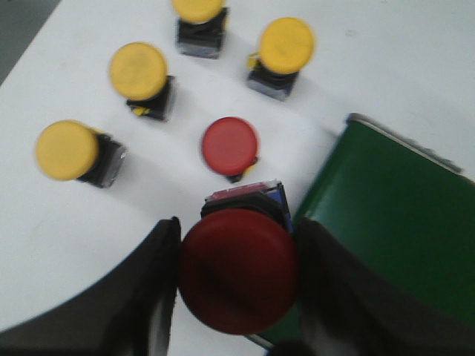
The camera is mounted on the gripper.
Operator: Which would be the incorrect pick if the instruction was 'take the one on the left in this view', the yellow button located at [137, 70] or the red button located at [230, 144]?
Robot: The red button.
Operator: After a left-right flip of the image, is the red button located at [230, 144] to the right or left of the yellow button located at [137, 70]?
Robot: Left.
